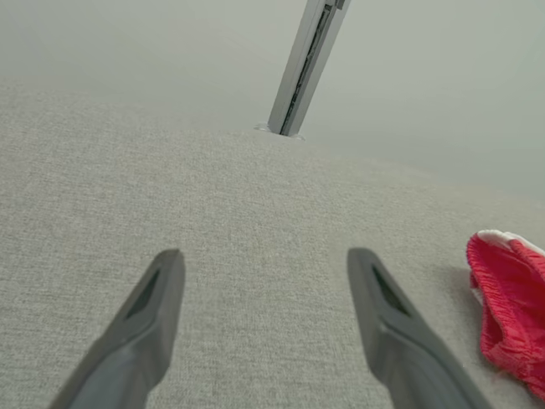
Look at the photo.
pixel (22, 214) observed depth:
22.1cm
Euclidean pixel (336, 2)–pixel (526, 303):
61.0cm
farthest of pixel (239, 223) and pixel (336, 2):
Pixel (336, 2)
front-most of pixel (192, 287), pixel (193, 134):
Pixel (192, 287)
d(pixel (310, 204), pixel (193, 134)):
13.0cm
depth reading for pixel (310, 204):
32.1cm
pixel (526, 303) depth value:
23.6cm
